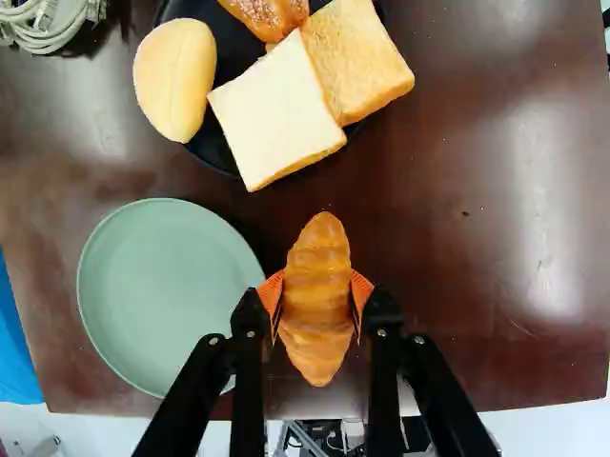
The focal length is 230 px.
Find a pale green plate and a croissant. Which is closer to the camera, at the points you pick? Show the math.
Pale green plate: at (166, 270), depth: about 28.8 cm
Croissant: at (316, 328), depth: about 16.1 cm
Depths: 16.1 < 28.8
Answer: croissant
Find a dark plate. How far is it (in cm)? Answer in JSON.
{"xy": [240, 48], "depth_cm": 24.9}
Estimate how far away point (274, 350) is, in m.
0.289
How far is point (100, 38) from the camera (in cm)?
26.7
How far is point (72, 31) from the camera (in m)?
0.253
